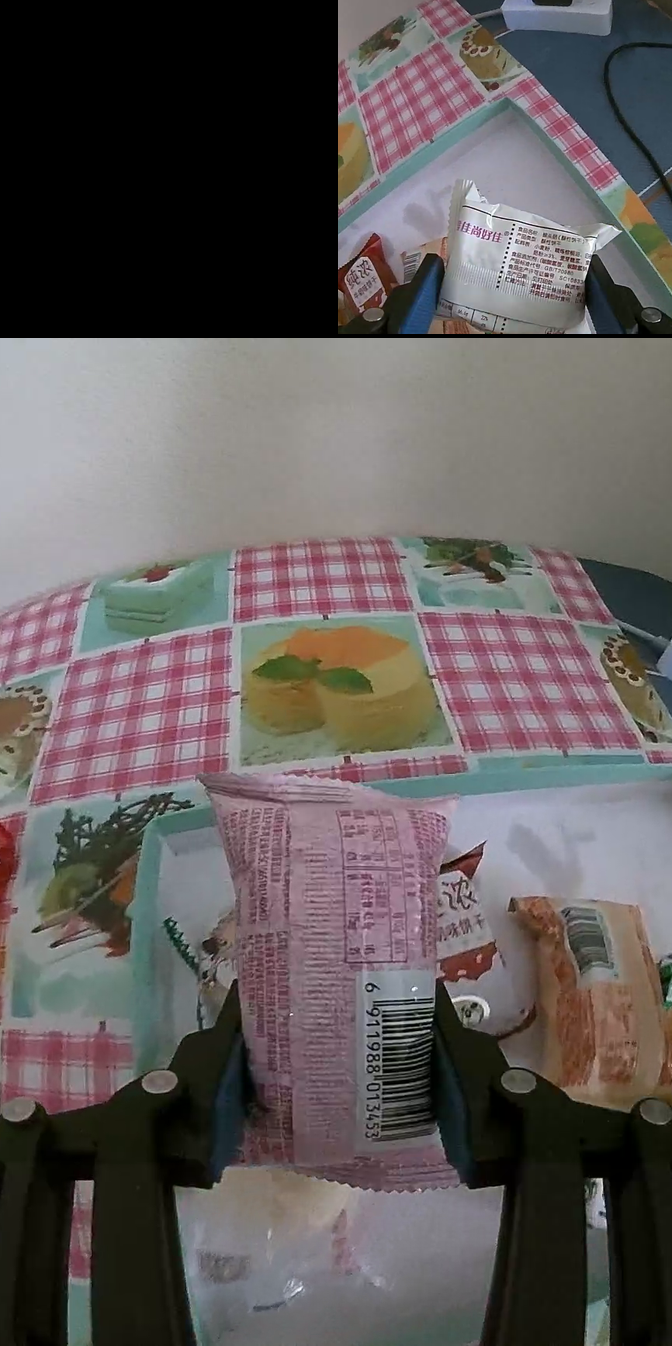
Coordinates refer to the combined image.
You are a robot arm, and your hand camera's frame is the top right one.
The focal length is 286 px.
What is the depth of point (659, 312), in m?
0.071
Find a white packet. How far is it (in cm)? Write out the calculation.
Position in the image: (522, 274)
Endpoints: (446, 248), (584, 282)
Size in the image = sqrt((584 - 446)^2 + (282 - 248)^2) = 142 px
True size: about 5.5 cm
Distance from the camera = focal length * true size / size in the image = 286 * 5.5 / 142 = 11.1 cm
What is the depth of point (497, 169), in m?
0.223
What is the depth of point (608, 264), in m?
0.175
